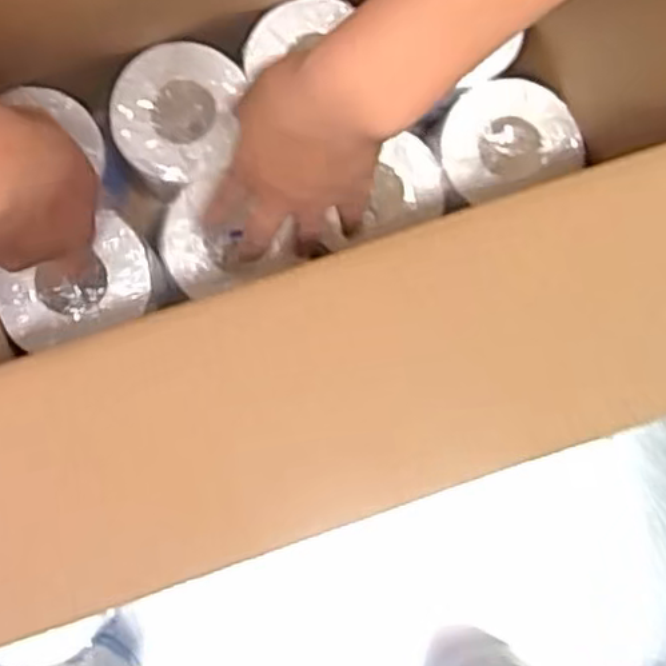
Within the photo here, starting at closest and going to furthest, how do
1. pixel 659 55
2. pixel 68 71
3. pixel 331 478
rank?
1. pixel 331 478
2. pixel 659 55
3. pixel 68 71

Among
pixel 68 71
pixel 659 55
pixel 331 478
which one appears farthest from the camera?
pixel 68 71

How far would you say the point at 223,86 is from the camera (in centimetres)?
56.8

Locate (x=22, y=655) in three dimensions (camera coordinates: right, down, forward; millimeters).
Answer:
(-188, 191, 529)

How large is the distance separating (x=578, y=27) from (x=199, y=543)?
40.0cm

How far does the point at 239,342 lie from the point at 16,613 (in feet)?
0.416

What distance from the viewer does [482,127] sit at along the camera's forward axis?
0.578 meters

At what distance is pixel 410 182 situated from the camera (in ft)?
1.896

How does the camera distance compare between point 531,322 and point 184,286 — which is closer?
point 531,322

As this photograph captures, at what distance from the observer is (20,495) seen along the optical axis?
0.325 meters

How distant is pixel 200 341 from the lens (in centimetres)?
34.6

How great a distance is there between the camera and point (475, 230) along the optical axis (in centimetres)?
36.7

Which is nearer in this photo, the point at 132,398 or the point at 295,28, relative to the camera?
the point at 132,398

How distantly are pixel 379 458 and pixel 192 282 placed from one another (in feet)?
0.850

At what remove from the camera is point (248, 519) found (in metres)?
0.330

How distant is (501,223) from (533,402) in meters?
0.077

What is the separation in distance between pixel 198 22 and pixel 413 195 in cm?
18.7

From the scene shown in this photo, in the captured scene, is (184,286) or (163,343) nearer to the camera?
(163,343)

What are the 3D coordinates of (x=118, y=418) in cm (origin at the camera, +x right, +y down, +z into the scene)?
(-8.5, 3.2, 33.6)

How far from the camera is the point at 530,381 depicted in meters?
0.349

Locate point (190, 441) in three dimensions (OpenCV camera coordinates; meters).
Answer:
(-0.056, 0.041, 0.337)

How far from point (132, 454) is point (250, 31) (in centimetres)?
34.7

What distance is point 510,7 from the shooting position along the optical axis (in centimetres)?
34.4
